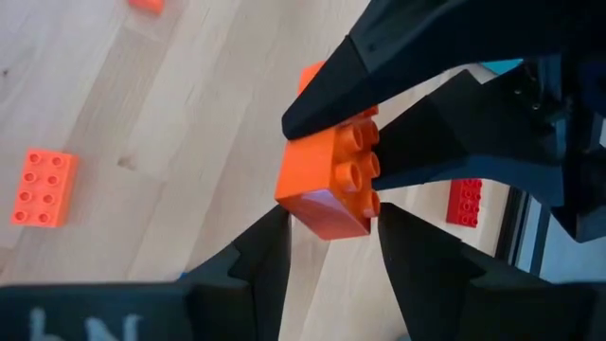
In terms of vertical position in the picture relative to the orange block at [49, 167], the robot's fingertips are further down.
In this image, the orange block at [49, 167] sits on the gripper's left.
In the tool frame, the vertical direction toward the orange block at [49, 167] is down.
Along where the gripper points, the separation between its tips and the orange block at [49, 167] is 14.8 cm.
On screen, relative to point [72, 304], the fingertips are higher.
